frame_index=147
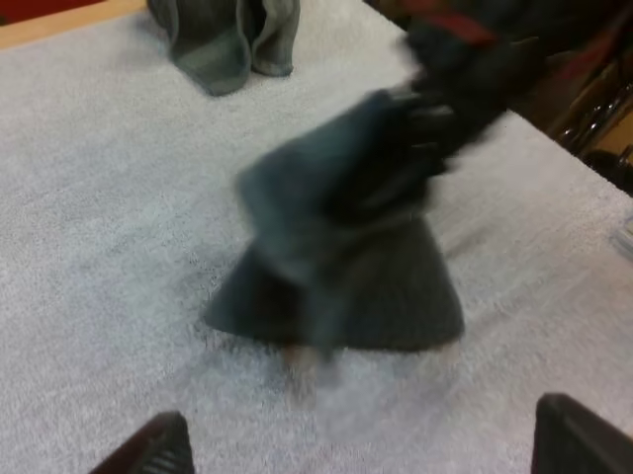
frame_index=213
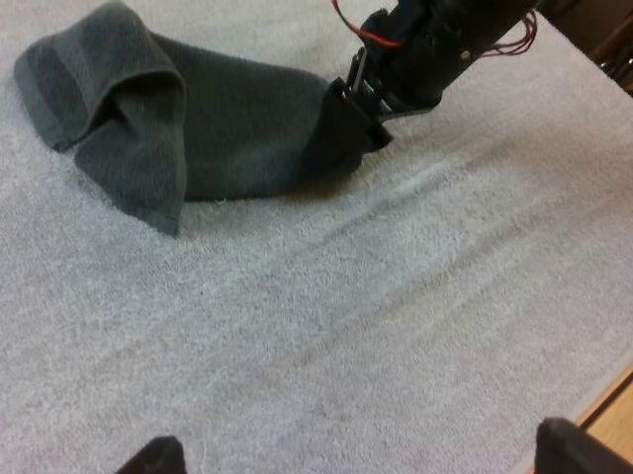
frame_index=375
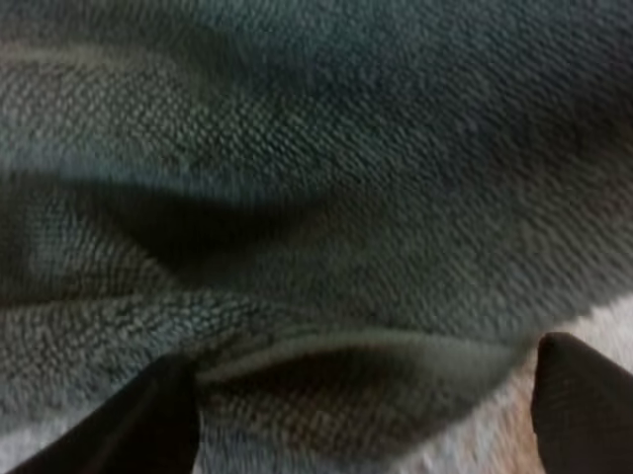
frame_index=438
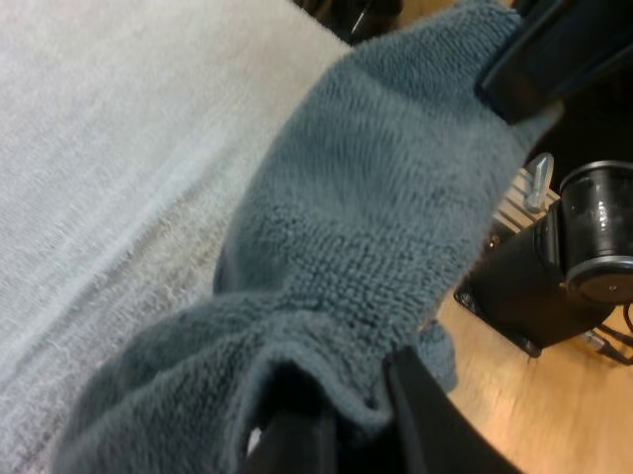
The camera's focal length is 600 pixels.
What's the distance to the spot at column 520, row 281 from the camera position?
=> From where the picture was taken, the spot at column 520, row 281 is about 0.469 metres away.
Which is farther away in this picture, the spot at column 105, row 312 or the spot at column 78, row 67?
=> Of the spot at column 105, row 312 and the spot at column 78, row 67, the one with the larger depth is the spot at column 78, row 67.
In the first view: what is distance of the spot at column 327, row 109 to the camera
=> Along the camera's viewing axis, the spot at column 327, row 109 is 0.621 metres out.
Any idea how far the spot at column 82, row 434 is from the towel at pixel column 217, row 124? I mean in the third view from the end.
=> The estimated distance from the towel at pixel column 217, row 124 to the spot at column 82, row 434 is 0.234 metres.
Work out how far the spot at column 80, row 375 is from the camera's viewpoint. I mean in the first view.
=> The camera depth at the spot at column 80, row 375 is 0.396 metres.
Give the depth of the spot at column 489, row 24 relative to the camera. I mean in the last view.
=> From where the picture was taken, the spot at column 489, row 24 is about 0.151 metres away.
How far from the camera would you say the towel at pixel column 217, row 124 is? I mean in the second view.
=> From where the picture was taken, the towel at pixel column 217, row 124 is about 0.452 metres away.
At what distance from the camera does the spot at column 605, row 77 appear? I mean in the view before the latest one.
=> The spot at column 605, row 77 appears at a camera distance of 0.118 metres.
